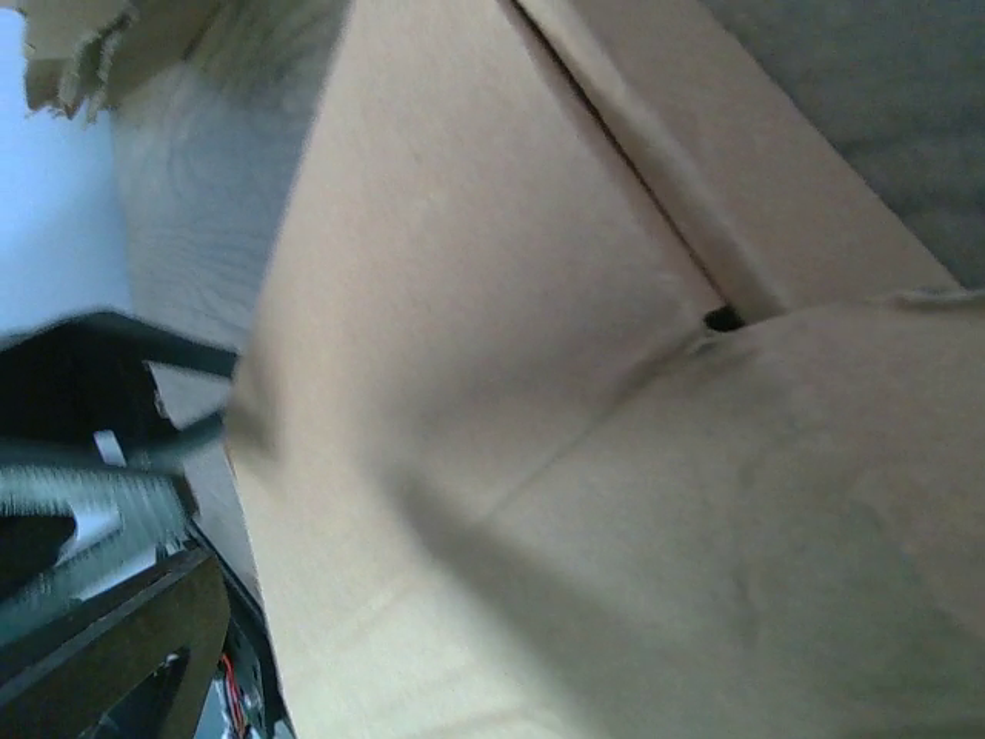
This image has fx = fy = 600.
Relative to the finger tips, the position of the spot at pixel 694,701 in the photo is lower.
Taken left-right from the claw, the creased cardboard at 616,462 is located 14 mm to the right.
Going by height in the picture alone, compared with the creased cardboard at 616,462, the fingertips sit lower.
